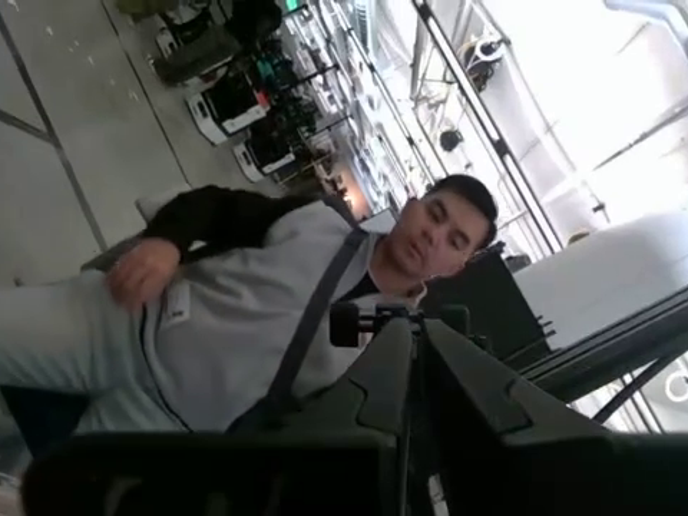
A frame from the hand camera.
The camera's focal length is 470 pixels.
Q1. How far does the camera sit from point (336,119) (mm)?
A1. It's about 4291 millimeters away.

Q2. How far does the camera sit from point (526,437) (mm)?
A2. It's about 54 millimeters away.

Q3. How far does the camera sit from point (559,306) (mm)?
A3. It's about 1957 millimeters away.

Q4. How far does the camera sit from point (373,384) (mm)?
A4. It's about 72 millimeters away.

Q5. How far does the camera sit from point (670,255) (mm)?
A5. It's about 1965 millimeters away.

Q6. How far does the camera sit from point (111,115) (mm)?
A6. It's about 2365 millimeters away.

